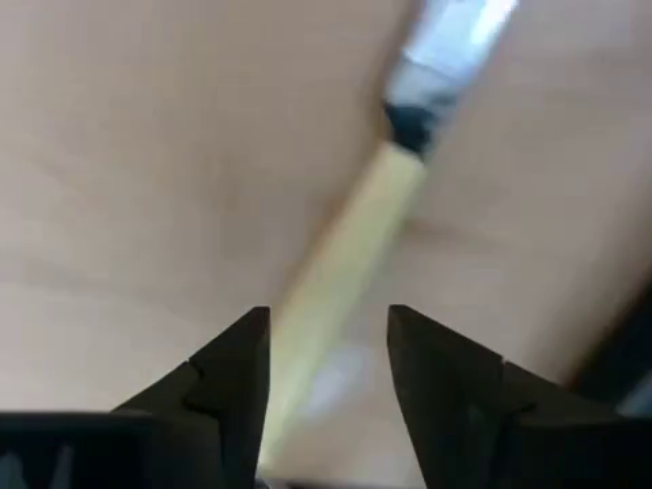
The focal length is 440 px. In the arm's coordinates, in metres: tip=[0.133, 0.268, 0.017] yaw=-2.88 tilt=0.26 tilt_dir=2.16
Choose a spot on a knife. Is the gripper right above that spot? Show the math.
Knife: at (459, 26)
Spot straight below the gripper: (309, 239)
Gap right in the image ≈ 0.035 m
Gap up in the image ≈ 0.061 m
Image right, in the arm's axes = (cos(yaw), sin(yaw)) = (cos(-2.88), sin(-2.88)) = (-0.966, -0.259)
Image up, in the arm's axes = (-sin(yaw), cos(yaw)) = (0.259, -0.966)
Move = gap right × image right + gap up × image up = 0.035 × (-0.966, -0.259) + 0.061 × (0.259, -0.966) = (-0.018, -0.068) m
New position = tip + move = (0.133, 0.268) + (-0.018, -0.068) = (0.115, 0.200) m
Distance to move = √((-0.018)² + (-0.068)²) = 0.070 m
Lined up (within 0.02 m)? 0.070 ≥ 0.02, so no
